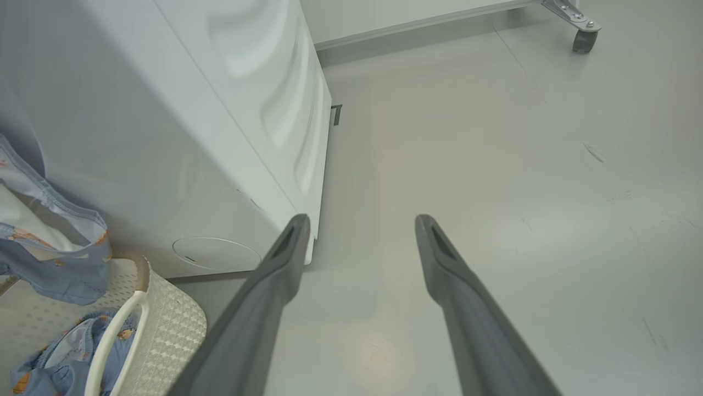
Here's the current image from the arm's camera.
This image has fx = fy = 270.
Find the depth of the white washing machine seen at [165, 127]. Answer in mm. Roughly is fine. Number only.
191
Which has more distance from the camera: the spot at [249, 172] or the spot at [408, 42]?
spot at [408, 42]
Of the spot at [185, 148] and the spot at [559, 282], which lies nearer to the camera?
spot at [185, 148]
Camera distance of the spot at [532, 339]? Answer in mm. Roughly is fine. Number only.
280
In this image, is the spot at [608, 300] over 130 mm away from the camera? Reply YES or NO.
YES.
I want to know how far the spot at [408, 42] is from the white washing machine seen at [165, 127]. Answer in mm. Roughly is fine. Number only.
814
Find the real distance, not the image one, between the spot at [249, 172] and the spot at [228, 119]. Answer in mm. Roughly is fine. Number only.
48
